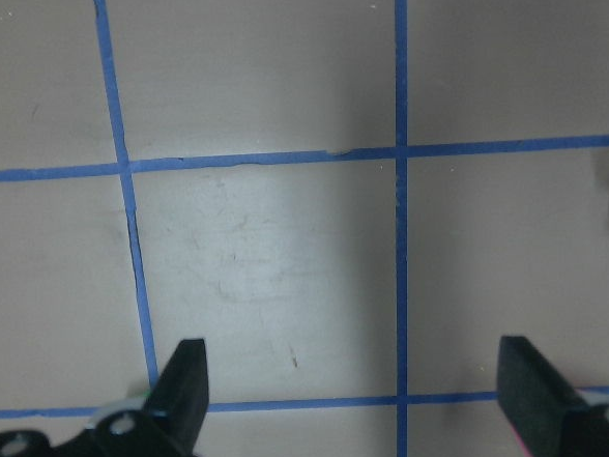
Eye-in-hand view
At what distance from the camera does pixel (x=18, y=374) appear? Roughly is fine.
Approximately 47 centimetres.
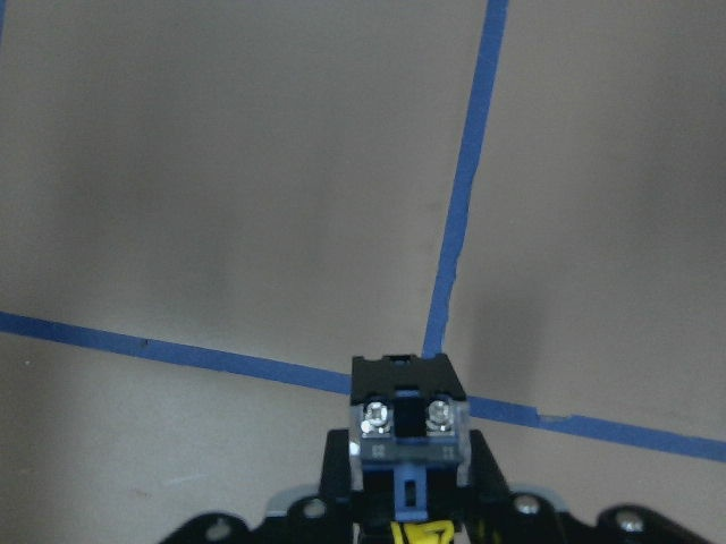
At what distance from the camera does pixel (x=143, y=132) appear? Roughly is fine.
Approximately 25 centimetres.
